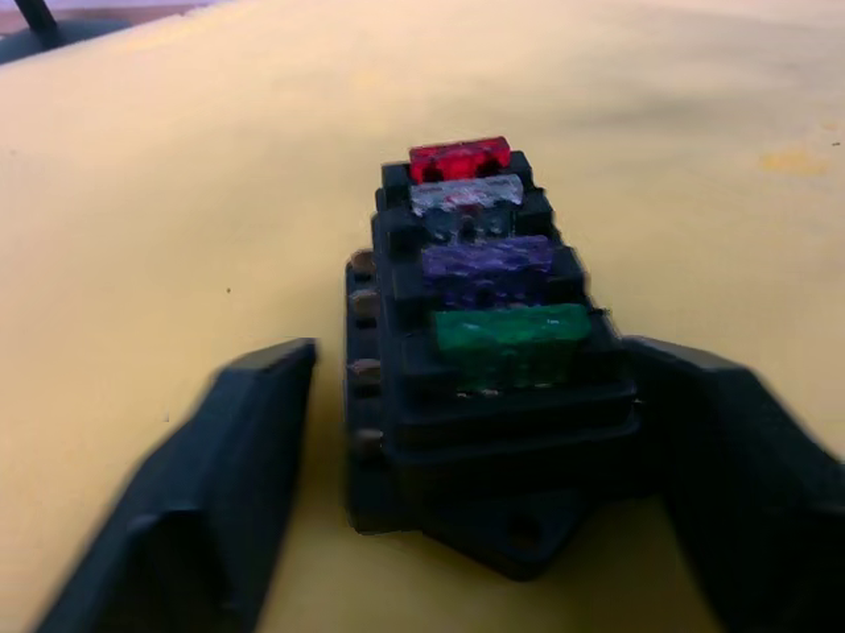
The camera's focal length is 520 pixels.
Question: With view-space z negative in front of the camera, would the green fuse at x=511, y=348 or the red fuse at x=470, y=158 have a z of smaller magnitude? Answer the red fuse at x=470, y=158 or the green fuse at x=511, y=348.
Answer: the green fuse

Question: If two balls were rolled at equal speed straight from the camera, one to the red fuse at x=470, y=158 and one to the green fuse at x=511, y=348, which object would be hit first, the red fuse at x=470, y=158 or the green fuse at x=511, y=348?
Answer: the green fuse

Question: Using top-left origin pixel coordinates, which of the green fuse at x=511, y=348 or the red fuse at x=470, y=158 has the minimum vertical coordinate?
Answer: the red fuse

